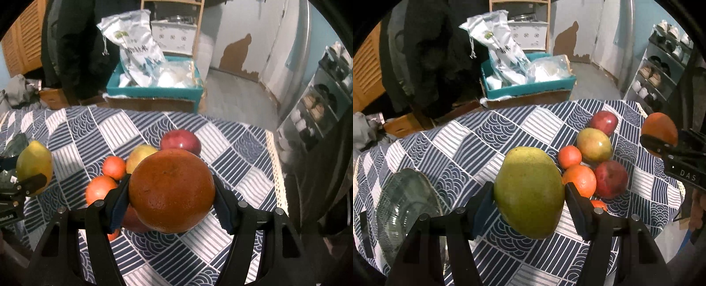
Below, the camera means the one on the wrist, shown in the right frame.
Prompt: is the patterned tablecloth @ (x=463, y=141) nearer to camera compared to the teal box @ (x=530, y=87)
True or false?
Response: true

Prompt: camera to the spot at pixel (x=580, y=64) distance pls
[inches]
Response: 56.0 inches

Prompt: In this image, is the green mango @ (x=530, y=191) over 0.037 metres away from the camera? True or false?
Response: true

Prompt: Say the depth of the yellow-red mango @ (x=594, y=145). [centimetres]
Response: 23.2 centimetres

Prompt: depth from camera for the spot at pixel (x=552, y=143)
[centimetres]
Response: 28.9 centimetres

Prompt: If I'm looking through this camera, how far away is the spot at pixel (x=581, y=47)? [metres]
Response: 1.270 metres

